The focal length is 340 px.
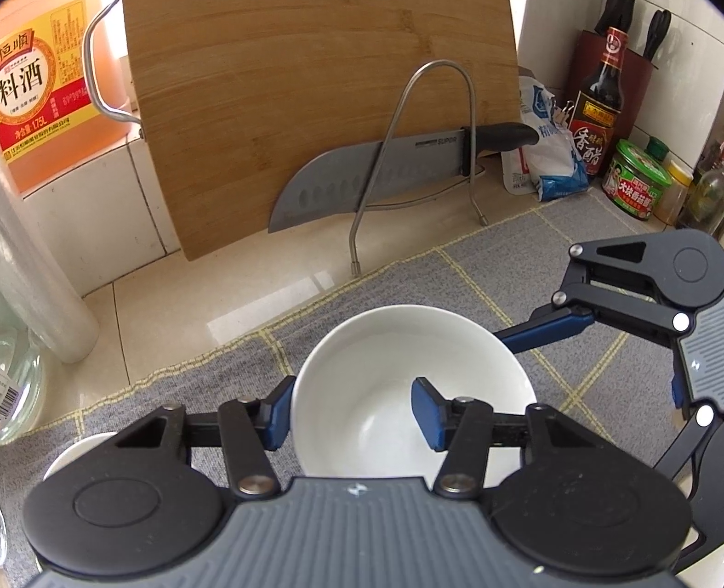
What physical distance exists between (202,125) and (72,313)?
0.518ft

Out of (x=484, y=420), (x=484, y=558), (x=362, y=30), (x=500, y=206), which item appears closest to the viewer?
(x=484, y=558)

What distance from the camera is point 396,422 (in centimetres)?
16.9

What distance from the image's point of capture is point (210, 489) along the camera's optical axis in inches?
2.06

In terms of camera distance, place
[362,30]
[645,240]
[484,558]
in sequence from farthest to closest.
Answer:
[362,30] → [645,240] → [484,558]

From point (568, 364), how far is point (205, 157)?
0.883ft

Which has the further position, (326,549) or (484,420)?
(484,420)

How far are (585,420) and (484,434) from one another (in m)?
0.163

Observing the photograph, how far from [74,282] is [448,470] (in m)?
0.299

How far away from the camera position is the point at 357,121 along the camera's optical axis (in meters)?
0.206

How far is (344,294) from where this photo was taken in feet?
0.787

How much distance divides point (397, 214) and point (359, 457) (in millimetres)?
219

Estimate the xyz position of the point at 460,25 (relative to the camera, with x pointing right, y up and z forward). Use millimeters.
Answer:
(86, 233, 220)

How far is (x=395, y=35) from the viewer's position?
193mm

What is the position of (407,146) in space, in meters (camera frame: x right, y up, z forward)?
(0.032, 0.105, 0.227)

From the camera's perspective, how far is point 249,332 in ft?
0.707

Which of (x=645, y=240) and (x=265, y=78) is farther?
(x=265, y=78)

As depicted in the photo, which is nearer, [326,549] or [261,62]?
[326,549]

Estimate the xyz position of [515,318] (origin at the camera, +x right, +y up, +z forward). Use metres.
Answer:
(0.114, -0.018, 0.237)

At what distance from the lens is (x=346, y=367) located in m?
0.167

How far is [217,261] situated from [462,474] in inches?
9.75

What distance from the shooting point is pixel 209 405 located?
177 mm

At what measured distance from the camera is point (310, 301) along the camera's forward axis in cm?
23.6
